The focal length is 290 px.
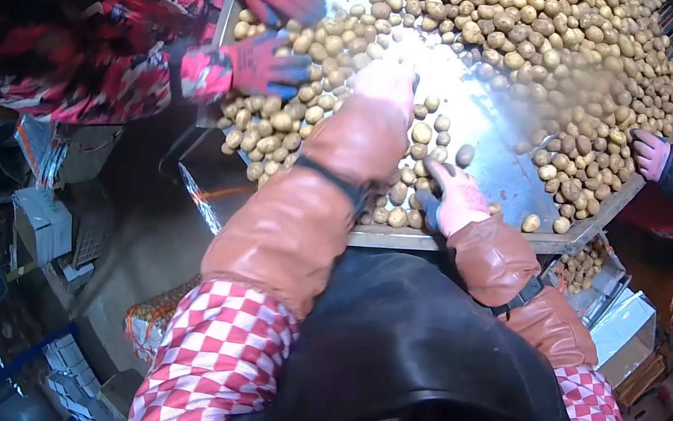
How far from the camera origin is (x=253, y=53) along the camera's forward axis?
0.427m

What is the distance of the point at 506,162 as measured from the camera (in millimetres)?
467

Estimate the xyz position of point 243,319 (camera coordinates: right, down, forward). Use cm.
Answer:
(-7.3, 8.3, 20.6)

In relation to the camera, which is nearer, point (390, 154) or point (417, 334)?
point (417, 334)

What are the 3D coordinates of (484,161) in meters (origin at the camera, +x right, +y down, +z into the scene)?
(0.267, -0.091, 0.481)

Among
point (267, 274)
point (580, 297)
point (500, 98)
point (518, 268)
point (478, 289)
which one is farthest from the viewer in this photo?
point (580, 297)

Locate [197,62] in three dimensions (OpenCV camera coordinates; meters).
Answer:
(-0.222, -0.229, 0.379)

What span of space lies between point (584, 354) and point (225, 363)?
377 millimetres

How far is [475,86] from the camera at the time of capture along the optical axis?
450 mm

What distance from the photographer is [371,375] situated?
169 millimetres

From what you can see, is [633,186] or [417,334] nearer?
[417,334]

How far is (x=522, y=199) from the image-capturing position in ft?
1.560

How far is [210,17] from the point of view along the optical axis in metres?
0.483

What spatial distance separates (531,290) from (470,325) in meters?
0.162

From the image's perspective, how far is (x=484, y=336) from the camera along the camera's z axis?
0.657 feet

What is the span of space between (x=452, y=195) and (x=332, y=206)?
0.632 ft

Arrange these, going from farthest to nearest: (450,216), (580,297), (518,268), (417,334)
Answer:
1. (580,297)
2. (450,216)
3. (518,268)
4. (417,334)

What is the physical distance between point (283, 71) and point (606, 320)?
1.022m

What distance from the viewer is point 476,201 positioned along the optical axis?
1.294ft

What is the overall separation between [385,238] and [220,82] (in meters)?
0.377

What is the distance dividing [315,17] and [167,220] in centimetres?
138.7

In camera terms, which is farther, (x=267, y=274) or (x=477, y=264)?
(x=477, y=264)

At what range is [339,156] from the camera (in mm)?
322
